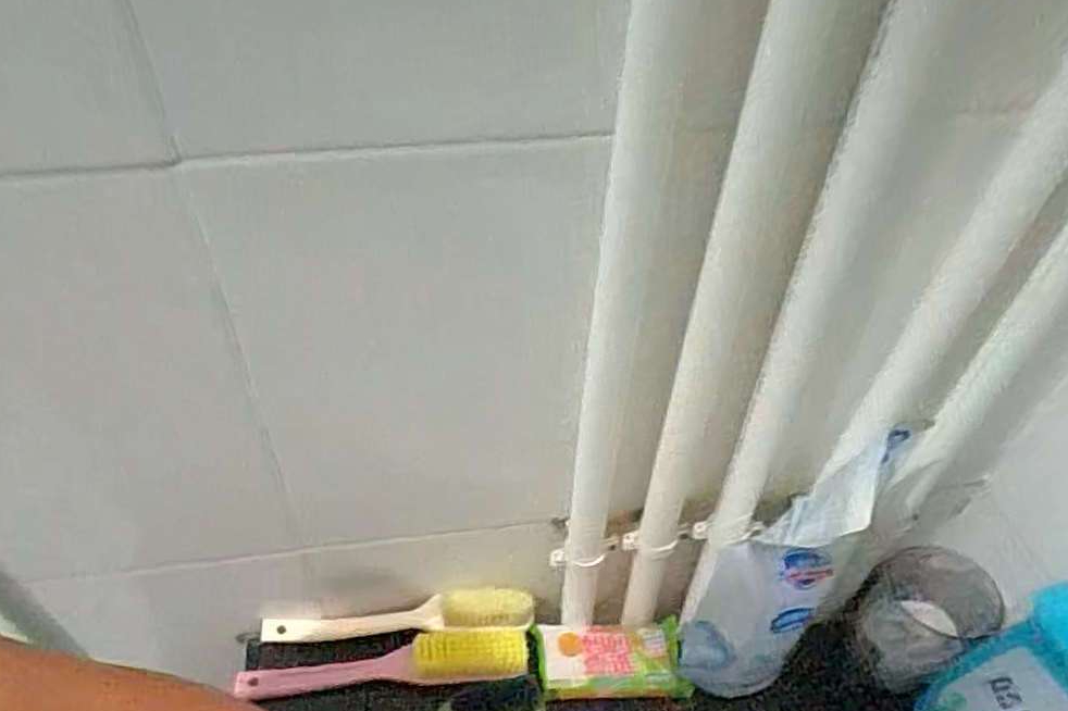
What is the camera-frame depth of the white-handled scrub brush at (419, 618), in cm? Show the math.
Opposite edges: (259, 625), (534, 605)
Physical size across the line of sight ≈ 22.1 cm
Size in pixels = √((534 - 259)² + (625 - 605)²) = 276 px
Focal length ≈ 750 px
Distance = focal length × physical size / size in pixels = 750 × 22.1 / 276 = 60.1 cm
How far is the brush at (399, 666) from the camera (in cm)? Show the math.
Opposite edges: (236, 675), (529, 649)
Physical size across the line of sight ≈ 22.9 cm
Size in pixels = √((529 - 236)² + (675 - 649)²) = 294 px
Distance = focal length × physical size / size in pixels = 750 × 22.9 / 294 = 58.4 cm
